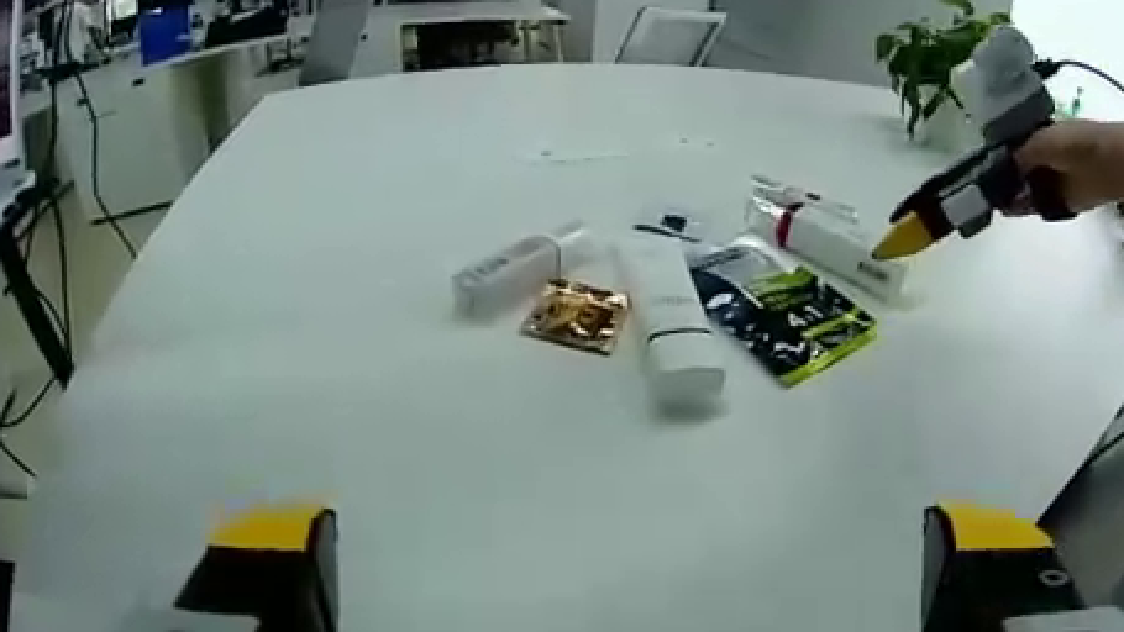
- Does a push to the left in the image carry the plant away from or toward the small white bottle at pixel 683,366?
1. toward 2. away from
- 1.
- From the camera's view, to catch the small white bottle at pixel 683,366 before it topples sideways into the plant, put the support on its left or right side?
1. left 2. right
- 2.
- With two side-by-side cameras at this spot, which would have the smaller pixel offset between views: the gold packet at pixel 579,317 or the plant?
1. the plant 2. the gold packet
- 1.
